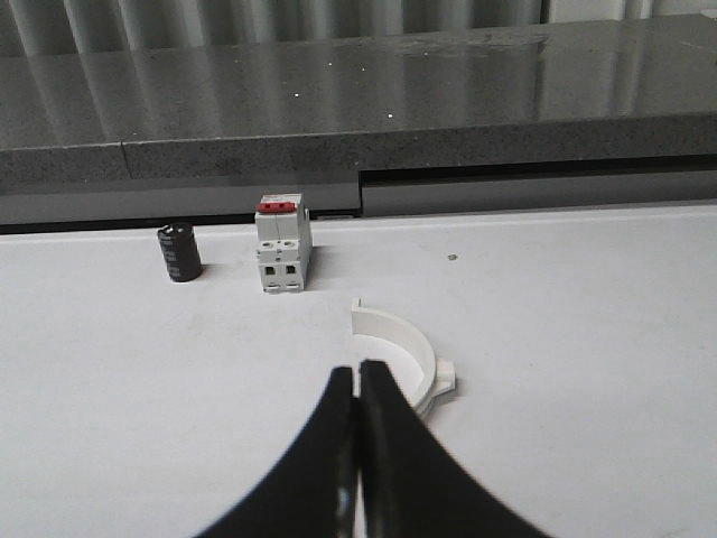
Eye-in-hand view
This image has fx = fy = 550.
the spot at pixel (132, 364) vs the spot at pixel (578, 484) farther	the spot at pixel (132, 364)
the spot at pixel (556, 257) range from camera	0.488 m
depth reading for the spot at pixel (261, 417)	0.347 m
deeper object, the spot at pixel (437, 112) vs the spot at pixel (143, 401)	the spot at pixel (437, 112)
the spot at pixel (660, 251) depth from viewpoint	0.484 m
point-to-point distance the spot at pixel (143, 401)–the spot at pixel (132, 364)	0.043 m
